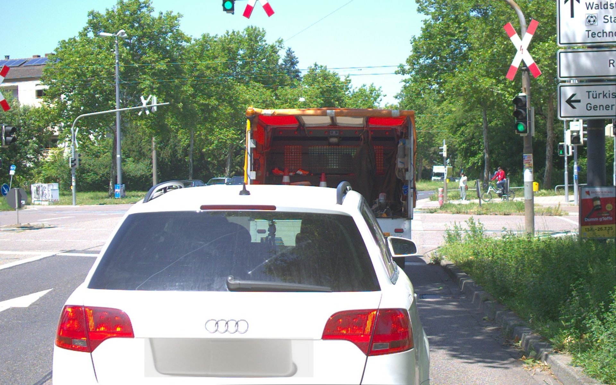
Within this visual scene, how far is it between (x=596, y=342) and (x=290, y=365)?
4.72 meters

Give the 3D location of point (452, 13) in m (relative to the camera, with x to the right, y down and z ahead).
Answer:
(9.22, -10.92, 69.02)

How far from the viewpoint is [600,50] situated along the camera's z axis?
18.4m

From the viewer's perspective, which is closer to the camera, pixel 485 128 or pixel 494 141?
pixel 494 141

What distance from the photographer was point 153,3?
7739 centimetres

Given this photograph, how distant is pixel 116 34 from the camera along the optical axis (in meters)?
72.2

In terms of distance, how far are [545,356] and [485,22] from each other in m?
54.6

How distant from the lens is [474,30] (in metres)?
67.9

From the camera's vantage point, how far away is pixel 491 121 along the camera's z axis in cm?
7753

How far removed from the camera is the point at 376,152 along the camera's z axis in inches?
617

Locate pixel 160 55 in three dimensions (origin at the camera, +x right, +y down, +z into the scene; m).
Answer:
(-9.96, -9.06, 75.39)

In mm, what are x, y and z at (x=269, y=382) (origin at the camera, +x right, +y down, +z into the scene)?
(-148, 773, 4414)

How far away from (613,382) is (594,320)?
4.37ft

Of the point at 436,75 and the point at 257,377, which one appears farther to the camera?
the point at 436,75

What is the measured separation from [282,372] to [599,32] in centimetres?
1503

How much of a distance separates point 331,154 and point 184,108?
61244 mm

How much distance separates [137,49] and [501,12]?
24552 mm

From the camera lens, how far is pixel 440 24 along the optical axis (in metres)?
68.3

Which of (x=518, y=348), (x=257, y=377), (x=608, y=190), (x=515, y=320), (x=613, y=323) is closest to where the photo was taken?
(x=257, y=377)

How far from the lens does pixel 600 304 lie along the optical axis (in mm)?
8893

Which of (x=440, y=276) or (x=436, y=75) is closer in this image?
(x=440, y=276)

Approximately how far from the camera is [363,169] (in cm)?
1554

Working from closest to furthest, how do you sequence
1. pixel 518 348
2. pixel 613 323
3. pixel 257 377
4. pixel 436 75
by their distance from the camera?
pixel 257 377 < pixel 613 323 < pixel 518 348 < pixel 436 75
